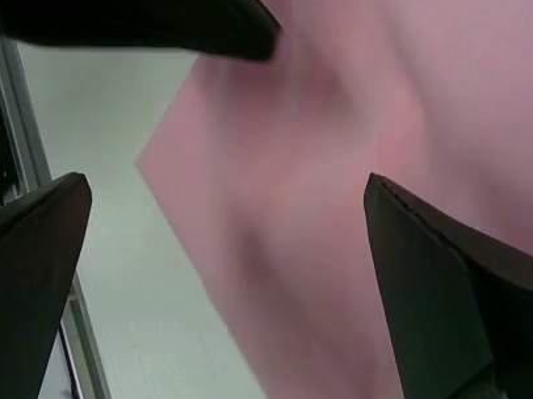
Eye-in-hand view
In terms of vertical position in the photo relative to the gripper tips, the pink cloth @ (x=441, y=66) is further up.
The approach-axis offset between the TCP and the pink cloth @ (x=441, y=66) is 0.082 m.
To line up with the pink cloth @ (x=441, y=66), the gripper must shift right.
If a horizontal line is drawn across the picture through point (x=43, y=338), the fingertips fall above it.
